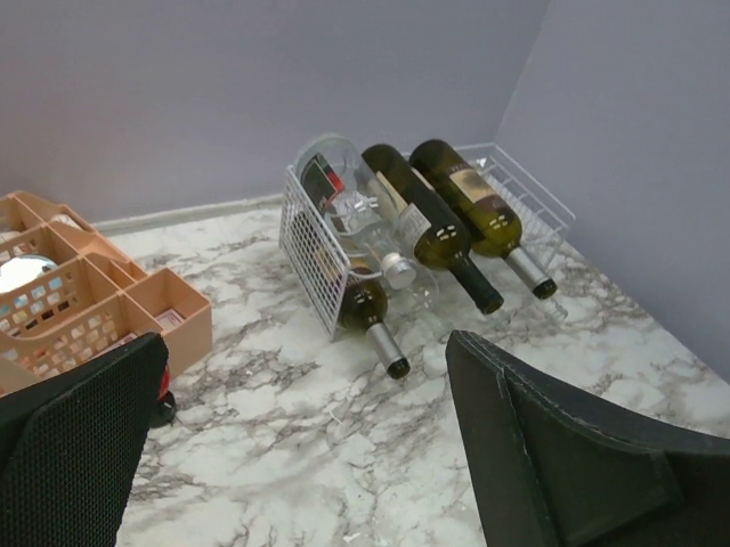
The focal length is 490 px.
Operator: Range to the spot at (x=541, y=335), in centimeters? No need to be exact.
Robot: The spot at (x=541, y=335) sits about 75 cm away.
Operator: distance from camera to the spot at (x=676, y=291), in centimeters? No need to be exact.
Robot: It's about 84 cm away.
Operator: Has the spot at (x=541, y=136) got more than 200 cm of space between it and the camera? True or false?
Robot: False.
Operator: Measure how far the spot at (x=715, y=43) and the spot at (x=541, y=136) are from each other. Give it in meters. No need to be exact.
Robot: ~0.32 m
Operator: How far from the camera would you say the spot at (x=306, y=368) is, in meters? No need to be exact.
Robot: Close to 0.63 m.
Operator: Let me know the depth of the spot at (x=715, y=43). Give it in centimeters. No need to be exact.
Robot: 72 cm, roughly.
